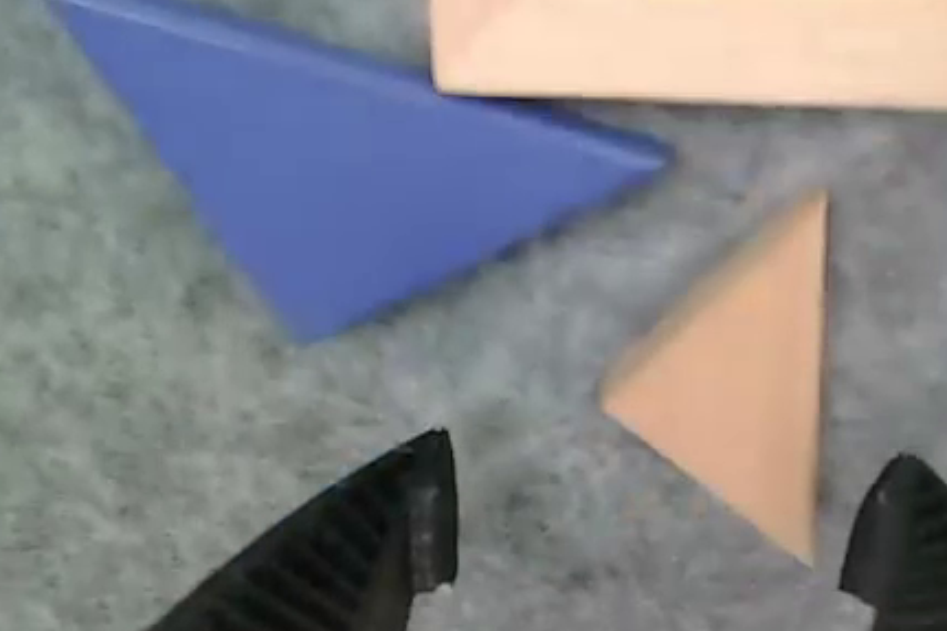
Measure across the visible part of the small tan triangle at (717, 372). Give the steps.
True size ~ 2.6 cm
Opposite edges: (613, 368), (823, 378)
Size in pixels = sqrt((823 - 613)**2 + (378 - 368)**2) = 210 px
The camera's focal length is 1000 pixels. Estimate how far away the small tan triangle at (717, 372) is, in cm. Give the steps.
Distance from the camera = focal length * true size / size in pixels = 1000 * 2.6 / 210 = 12.4 cm
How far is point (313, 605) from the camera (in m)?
0.096
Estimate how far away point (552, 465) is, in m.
0.137
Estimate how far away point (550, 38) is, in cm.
10.3
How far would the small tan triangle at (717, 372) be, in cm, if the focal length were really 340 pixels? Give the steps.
Distance from the camera = focal length * true size / size in pixels = 340 * 2.6 / 210 = 4.2 cm
